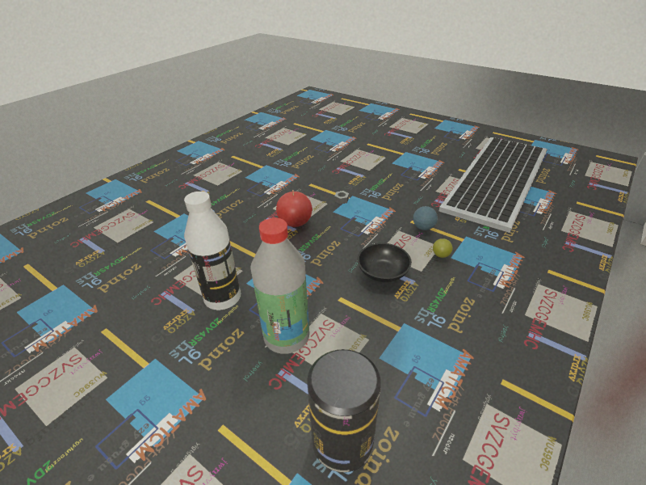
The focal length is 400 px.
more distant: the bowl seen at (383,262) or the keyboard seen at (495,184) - The keyboard
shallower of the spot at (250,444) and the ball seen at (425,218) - The spot at (250,444)
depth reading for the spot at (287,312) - 47.1 cm
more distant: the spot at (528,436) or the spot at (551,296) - The spot at (551,296)
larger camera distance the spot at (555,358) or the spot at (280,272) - The spot at (555,358)
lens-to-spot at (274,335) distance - 49.8 cm
